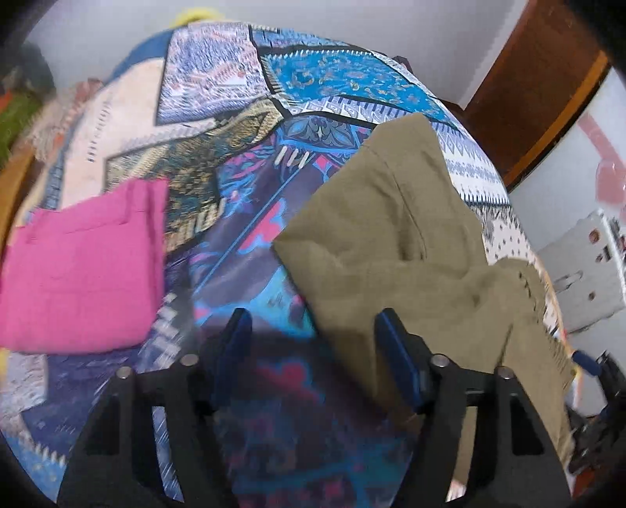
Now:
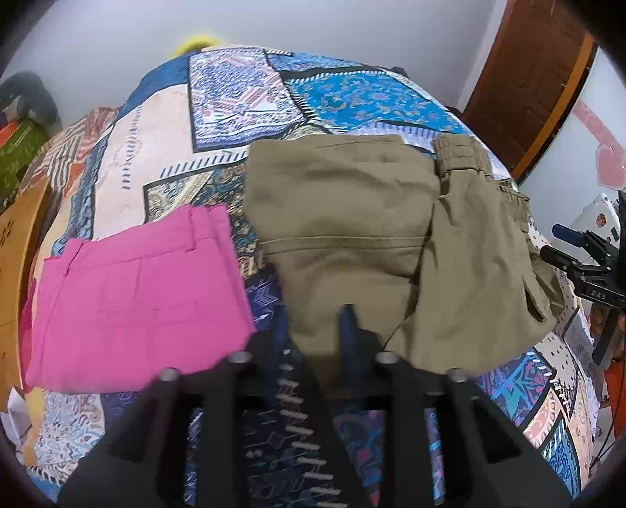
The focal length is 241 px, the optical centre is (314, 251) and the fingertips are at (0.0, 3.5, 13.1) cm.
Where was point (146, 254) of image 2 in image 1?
[88, 225]
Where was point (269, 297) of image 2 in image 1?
[181, 274]
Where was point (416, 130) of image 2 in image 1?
[381, 108]
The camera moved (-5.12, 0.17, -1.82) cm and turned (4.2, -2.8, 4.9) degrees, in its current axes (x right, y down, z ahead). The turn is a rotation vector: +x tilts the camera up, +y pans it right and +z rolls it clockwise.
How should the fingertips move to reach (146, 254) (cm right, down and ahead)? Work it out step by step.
In image 1: (88, 225)
Lens distortion: too large to triangulate
Depth ~ 17.7 cm
Right of the camera ~ -14.9 cm
Down from the camera ~ 0.2 cm
From the fingertips = (right, down, depth) - fingertips = (-14.9, 0.2, 17.7) - (0.0, 3.5, 13.1) = (-14.9, -3.3, 4.6) cm
Would closing now pinch that exact spot? no
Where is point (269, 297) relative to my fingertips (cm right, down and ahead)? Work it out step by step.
In image 1: (181, 274)
Lens distortion: too large to triangulate
Depth ~ 17.1 cm
Right of the camera = (x - centre x) * depth / focal length = (269 - 314) * 17.1 / 241 = -3.2 cm
Down from the camera = (y - centre y) * depth / focal length = (297 - 251) * 17.1 / 241 = 3.3 cm
From the fingertips = (right, down, depth) - fingertips = (-3.2, 3.3, 17.1) - (0.0, 3.5, 13.1) = (-3.2, -0.2, 4.0) cm
Would closing now pinch that exact spot? no
